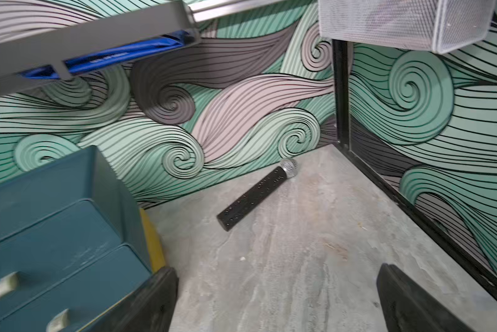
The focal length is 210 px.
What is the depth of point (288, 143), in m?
0.648
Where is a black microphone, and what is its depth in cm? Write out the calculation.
Location: (254, 196)
Edge pixels: (220, 224), (296, 161)
Span in the image = √((296 − 220)² + (224 − 161)²) = 99 px
Actual span ≈ 23.3 cm
Distance from the camera = focal length × actual span / span in the image = 210 × 23.3 / 99 = 49.4 cm
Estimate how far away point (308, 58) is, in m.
0.555
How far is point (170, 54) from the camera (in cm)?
47.6
